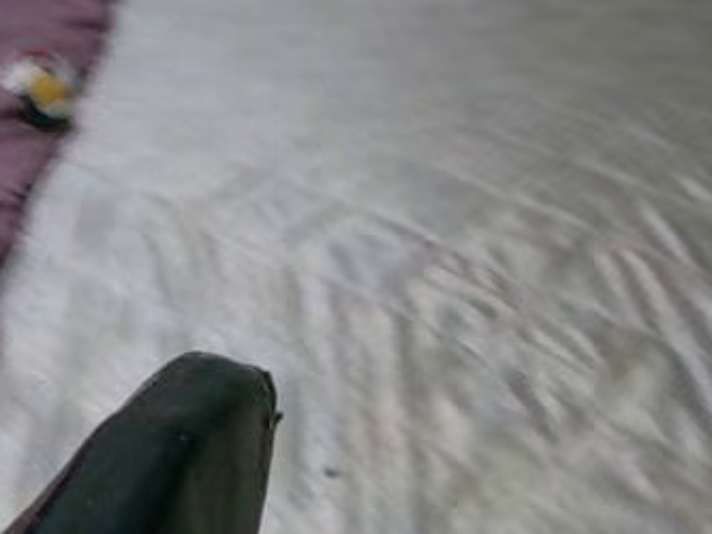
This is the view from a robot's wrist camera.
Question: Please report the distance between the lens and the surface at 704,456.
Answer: Around 53.0 centimeters

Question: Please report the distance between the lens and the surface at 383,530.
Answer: Around 49.6 centimeters

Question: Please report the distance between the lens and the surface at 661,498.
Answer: Around 50.5 centimeters

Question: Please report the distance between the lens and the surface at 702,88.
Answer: Around 94.6 centimeters

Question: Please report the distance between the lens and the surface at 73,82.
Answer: Around 91.6 centimeters

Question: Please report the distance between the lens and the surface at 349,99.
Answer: Around 92.0 centimeters

